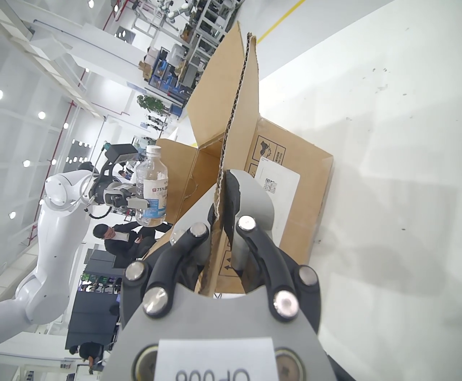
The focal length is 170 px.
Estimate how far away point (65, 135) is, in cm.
559.9
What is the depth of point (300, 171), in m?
0.222
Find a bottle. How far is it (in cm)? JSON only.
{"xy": [151, 172], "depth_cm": 34.7}
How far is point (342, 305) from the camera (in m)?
0.218
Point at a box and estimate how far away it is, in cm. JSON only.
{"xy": [300, 160], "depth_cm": 22.1}
